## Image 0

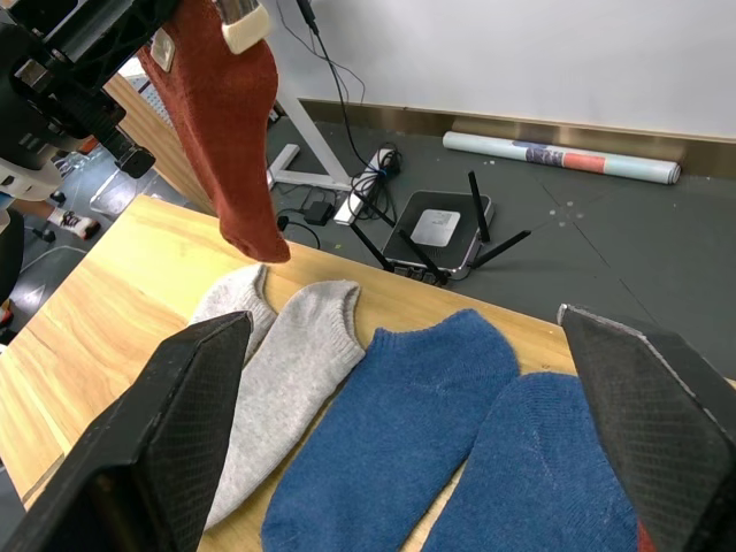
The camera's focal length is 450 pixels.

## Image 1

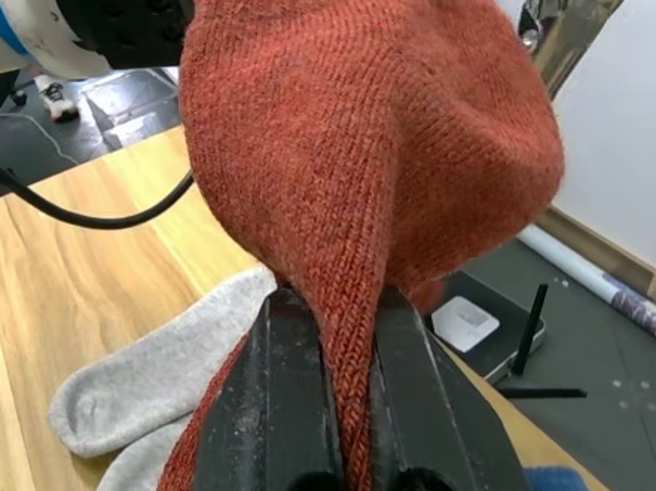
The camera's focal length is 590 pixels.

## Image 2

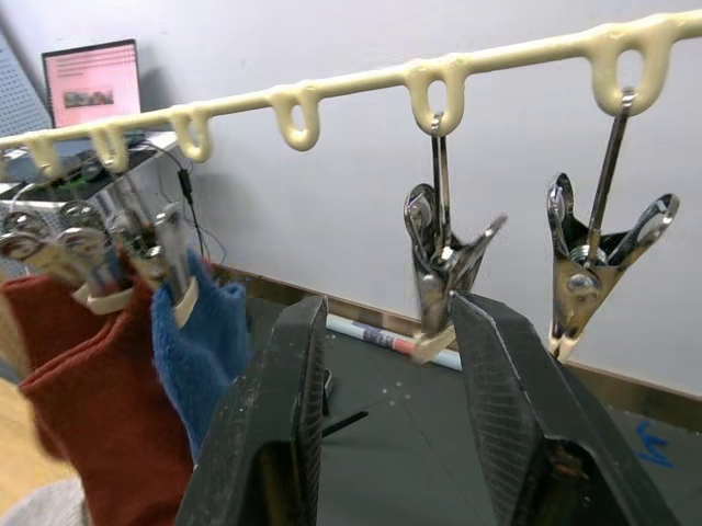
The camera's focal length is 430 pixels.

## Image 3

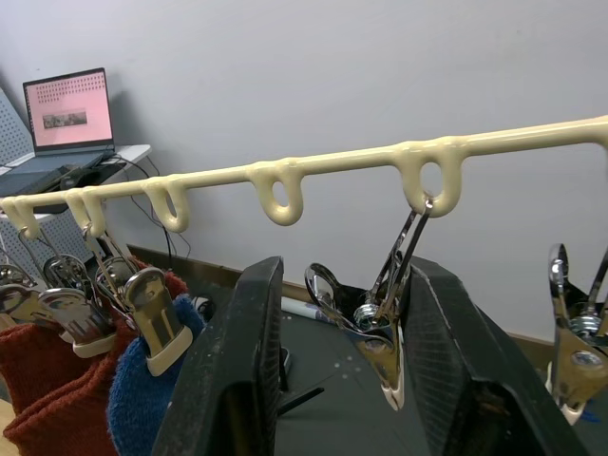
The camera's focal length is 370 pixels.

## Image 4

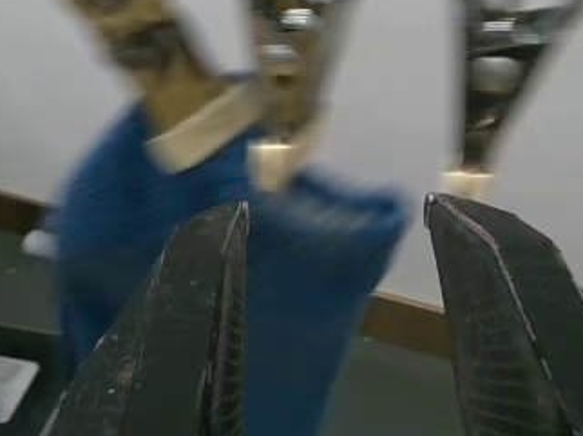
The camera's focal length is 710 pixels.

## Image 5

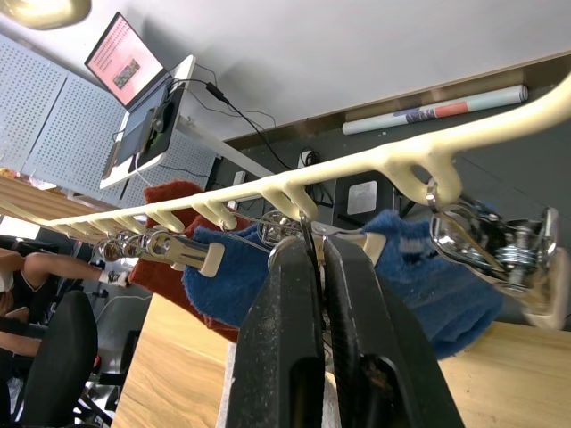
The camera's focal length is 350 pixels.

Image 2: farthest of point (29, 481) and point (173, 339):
Point (29, 481).
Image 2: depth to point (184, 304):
18.0 cm.
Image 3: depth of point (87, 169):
94.1 cm.
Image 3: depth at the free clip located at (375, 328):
8.8 cm.
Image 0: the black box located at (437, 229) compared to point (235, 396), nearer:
Point (235, 396).
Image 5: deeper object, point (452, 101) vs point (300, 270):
Point (452, 101).
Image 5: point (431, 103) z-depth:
114.6 cm.
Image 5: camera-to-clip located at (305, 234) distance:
9.2 cm.
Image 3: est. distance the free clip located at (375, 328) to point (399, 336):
1.3 cm.
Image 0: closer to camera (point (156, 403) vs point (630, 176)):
Point (156, 403).
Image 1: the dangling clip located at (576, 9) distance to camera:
19.0 cm.
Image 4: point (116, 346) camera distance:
7.2 cm.
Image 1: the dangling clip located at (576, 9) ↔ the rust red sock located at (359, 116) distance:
13.9 cm.
